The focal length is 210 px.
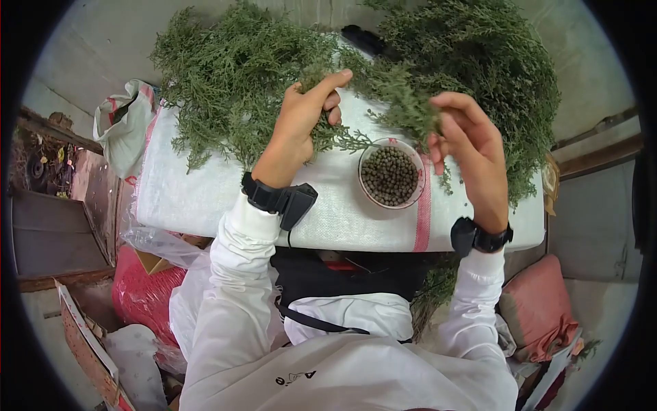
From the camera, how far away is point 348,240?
350mm

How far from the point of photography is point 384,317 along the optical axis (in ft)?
1.41

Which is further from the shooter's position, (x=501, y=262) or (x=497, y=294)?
(x=497, y=294)

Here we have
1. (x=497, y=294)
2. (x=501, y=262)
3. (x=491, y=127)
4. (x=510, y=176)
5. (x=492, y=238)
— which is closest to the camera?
(x=491, y=127)

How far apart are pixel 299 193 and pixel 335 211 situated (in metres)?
0.10

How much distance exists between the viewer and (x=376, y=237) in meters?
0.36

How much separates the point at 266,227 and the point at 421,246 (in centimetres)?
27.3

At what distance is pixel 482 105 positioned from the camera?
0.925ft

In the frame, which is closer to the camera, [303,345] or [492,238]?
[492,238]

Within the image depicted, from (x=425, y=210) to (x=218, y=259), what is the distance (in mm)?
366

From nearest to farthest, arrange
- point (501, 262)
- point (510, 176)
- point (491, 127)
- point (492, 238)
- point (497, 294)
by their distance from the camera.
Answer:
point (491, 127) < point (492, 238) < point (501, 262) < point (497, 294) < point (510, 176)

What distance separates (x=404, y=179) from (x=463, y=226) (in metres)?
0.13

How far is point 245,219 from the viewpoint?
0.27 metres

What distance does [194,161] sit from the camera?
0.34 m

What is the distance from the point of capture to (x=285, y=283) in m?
0.56

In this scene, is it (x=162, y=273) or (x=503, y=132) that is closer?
(x=503, y=132)

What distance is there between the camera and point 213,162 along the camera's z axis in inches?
13.63

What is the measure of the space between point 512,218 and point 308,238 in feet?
1.65

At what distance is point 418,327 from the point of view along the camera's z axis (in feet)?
3.26

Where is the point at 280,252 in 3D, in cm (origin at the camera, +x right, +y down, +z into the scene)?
(-13.6, 14.9, 58.5)

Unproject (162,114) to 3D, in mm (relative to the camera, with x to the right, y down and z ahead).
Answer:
(-383, -202, 345)

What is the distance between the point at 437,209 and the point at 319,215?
0.735 feet

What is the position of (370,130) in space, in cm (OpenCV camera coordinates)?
(8.0, -13.5, 38.0)
